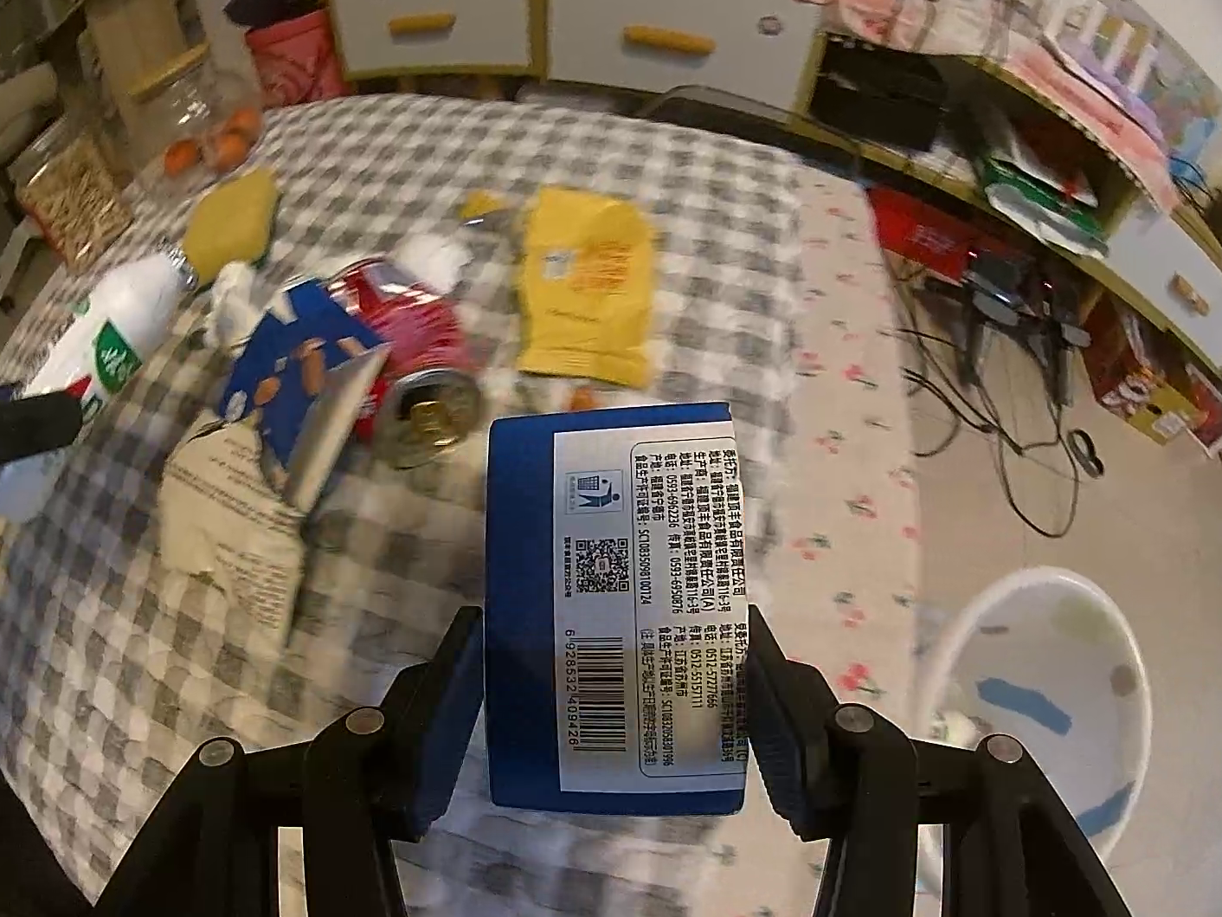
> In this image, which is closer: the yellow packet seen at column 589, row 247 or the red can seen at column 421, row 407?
The red can
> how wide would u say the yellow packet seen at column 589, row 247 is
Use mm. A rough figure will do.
61 mm
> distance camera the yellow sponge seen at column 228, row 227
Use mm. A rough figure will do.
229 mm
